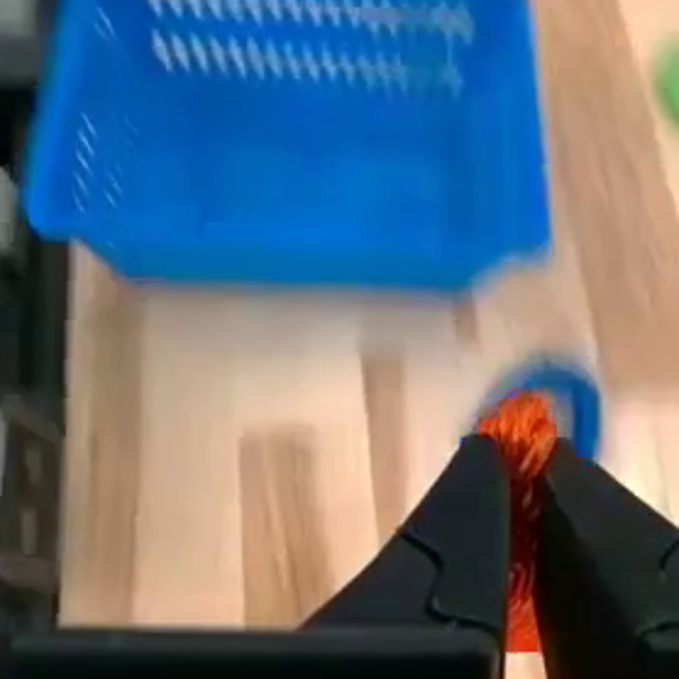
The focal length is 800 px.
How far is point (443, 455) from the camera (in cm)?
27.4
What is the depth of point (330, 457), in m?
0.27
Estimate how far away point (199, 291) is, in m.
0.28
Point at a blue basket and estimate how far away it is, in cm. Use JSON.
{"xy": [289, 123], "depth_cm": 31.4}
